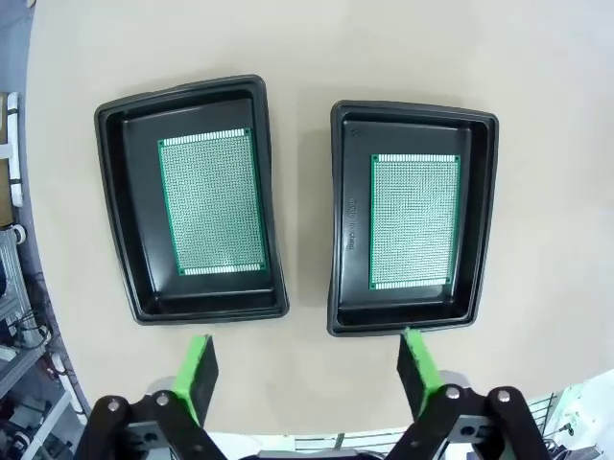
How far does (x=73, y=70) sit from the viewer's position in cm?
23.9

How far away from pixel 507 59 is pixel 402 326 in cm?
26.5

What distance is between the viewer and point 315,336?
32.1cm

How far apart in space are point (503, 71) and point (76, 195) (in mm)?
411

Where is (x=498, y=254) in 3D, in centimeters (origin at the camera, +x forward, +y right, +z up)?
(30.6, 18.9, -2.0)

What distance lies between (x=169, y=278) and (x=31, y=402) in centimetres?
217.8

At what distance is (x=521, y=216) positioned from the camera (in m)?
0.296

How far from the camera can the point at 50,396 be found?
1.418 metres

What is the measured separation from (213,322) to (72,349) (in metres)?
0.201

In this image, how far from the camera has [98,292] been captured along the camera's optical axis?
11.81 inches

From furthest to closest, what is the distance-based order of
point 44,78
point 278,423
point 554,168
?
point 278,423 → point 554,168 → point 44,78

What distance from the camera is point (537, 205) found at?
0.294m

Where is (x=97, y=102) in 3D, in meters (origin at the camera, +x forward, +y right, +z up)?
(0.250, -0.185, 0.117)

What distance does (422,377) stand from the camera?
10.1 centimetres

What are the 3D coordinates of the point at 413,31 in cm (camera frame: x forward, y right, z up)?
(24.6, 9.0, 17.1)

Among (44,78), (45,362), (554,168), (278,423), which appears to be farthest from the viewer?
(45,362)

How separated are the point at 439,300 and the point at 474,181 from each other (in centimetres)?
11.7

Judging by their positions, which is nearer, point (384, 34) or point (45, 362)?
point (384, 34)

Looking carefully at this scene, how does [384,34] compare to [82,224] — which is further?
[82,224]

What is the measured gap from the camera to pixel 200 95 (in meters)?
0.230

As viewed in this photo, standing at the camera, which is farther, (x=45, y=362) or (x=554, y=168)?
(x=45, y=362)

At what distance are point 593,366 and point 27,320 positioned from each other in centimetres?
180.6

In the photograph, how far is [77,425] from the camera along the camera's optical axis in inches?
58.66
